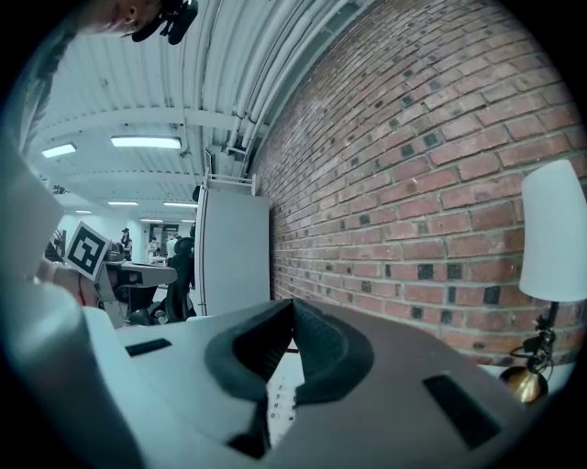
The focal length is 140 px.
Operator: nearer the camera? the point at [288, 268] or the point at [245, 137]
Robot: The point at [288, 268]
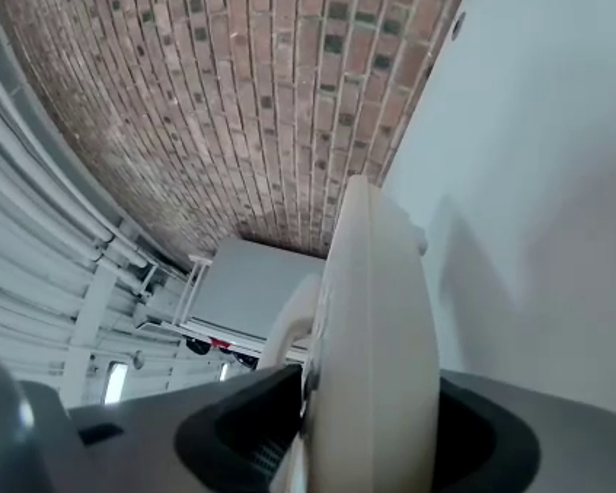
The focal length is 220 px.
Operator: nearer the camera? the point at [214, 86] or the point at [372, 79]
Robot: The point at [372, 79]
